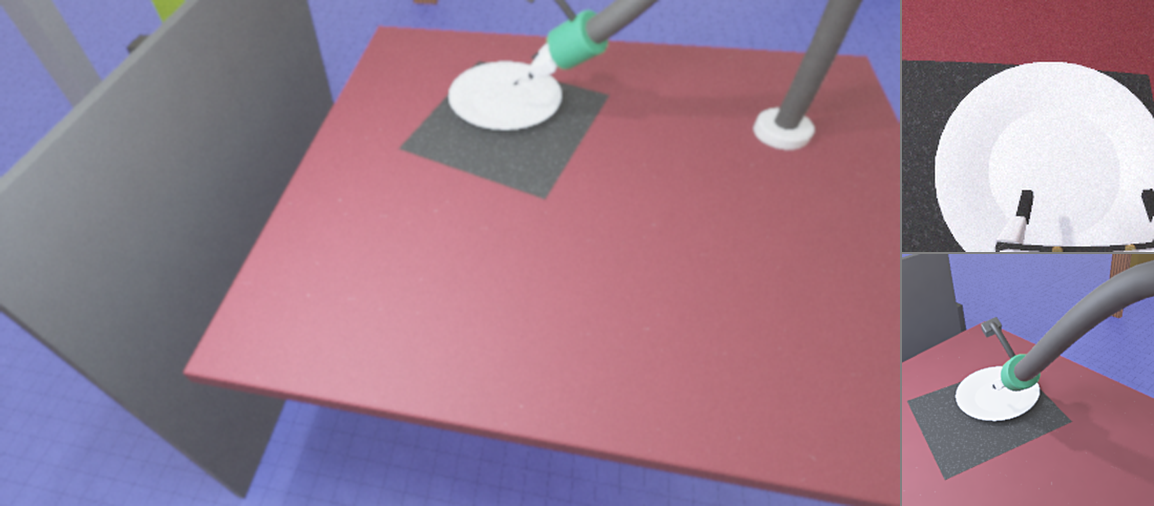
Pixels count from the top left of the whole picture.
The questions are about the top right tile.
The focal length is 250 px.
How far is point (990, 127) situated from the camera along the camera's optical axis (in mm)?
236

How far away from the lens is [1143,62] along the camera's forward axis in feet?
0.897

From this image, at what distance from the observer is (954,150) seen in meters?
0.220

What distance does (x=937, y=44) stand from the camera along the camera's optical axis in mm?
285

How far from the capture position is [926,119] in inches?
9.79

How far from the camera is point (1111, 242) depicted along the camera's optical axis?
0.625 ft

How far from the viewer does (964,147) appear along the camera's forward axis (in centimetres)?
22.4

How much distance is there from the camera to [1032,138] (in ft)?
0.774

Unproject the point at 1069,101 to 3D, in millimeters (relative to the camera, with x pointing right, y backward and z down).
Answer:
(41, -246, -25)

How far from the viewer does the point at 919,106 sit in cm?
25.4
